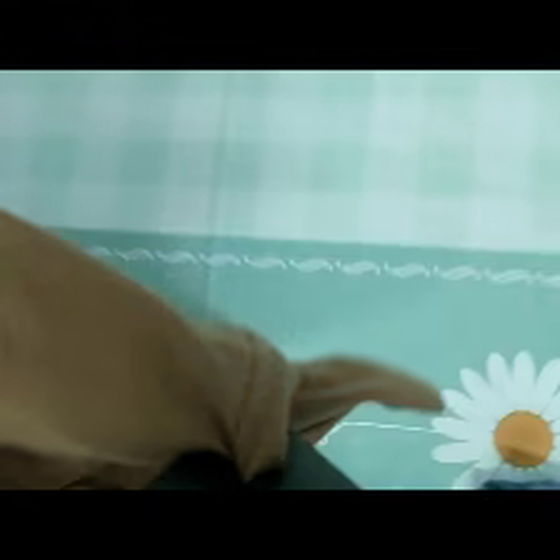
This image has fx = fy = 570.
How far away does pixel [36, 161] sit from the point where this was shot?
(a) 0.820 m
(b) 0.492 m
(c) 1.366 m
b
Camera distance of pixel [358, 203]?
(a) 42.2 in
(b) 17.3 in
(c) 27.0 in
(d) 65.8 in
b
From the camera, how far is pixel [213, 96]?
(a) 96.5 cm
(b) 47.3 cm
b
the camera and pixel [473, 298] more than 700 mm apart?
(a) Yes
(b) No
b
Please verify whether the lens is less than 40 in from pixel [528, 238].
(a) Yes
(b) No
a
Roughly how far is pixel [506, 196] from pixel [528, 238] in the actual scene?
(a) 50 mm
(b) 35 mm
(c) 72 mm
b
